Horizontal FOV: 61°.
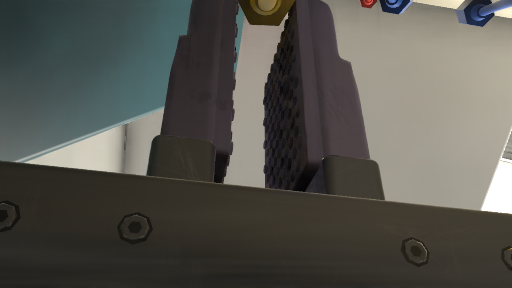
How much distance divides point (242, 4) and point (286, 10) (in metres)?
0.011

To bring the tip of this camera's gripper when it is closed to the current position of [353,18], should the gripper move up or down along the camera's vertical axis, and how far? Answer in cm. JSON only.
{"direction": "up", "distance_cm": 10.5}

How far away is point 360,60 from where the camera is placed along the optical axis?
1.572 ft

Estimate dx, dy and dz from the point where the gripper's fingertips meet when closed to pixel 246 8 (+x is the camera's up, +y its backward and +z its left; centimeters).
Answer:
(0.5, 1.6, 0.1)

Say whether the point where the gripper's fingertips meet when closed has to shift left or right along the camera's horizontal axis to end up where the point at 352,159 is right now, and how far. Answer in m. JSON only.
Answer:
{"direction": "right", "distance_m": 0.019}

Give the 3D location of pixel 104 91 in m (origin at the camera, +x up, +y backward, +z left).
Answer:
(0.016, -0.132, 0.046)

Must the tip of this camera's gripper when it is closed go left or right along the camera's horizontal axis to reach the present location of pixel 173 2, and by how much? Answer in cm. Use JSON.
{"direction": "left", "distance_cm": 2.9}

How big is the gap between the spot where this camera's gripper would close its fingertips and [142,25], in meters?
0.040

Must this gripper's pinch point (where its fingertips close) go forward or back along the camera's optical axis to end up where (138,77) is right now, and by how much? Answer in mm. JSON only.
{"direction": "forward", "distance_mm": 20}

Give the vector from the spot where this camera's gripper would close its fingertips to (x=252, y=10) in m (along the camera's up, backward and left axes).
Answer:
(0.005, 0.016, 0.000)

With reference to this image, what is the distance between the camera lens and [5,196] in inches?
2.41

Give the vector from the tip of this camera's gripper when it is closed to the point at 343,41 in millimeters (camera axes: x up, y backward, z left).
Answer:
(83, -351, -96)

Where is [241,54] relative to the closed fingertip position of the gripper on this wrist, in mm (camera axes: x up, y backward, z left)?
(77, -391, 16)

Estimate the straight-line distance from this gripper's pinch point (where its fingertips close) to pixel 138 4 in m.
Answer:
0.040

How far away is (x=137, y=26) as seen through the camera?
14.0cm

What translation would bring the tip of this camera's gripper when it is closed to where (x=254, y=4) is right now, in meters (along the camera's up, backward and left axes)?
(0.004, 0.023, -0.001)

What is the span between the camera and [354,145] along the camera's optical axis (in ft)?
0.288

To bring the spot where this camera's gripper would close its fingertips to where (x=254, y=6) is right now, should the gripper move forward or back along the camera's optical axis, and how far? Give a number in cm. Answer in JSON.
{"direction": "back", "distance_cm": 2.1}
